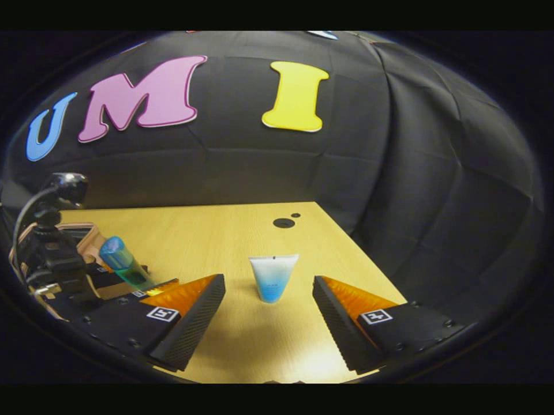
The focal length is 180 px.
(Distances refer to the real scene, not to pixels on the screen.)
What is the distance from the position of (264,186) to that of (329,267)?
33.3 centimetres

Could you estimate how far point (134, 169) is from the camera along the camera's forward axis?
0.362 metres

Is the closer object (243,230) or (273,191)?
(243,230)

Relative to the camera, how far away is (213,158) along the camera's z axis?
0.428 metres

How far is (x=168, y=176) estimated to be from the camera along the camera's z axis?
421 millimetres

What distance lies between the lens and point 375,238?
0.681 m

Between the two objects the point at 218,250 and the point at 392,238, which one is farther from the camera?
the point at 392,238

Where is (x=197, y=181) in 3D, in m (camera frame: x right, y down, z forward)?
(-0.227, -0.090, 0.459)

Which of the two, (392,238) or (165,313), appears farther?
(392,238)

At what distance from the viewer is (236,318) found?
182 mm

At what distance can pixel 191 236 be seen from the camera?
0.356 meters

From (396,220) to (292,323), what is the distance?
0.626m

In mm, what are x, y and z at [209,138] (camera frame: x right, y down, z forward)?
(-169, -205, 388)

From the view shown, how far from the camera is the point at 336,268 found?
0.303 meters

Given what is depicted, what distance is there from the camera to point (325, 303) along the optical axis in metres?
0.104

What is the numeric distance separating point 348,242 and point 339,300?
13.17 inches

